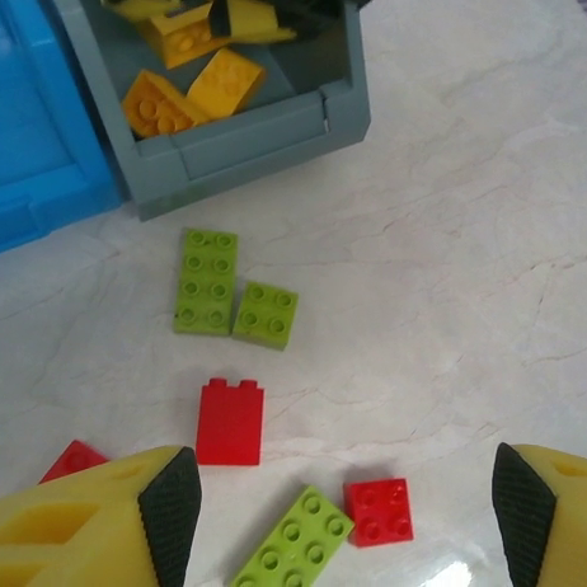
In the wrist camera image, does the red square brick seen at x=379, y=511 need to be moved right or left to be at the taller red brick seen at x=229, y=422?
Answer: left
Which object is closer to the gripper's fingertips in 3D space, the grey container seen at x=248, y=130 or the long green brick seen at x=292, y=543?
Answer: long green brick
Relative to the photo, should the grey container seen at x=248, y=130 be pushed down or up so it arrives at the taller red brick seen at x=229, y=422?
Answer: down
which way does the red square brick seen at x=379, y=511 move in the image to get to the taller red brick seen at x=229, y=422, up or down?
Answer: up
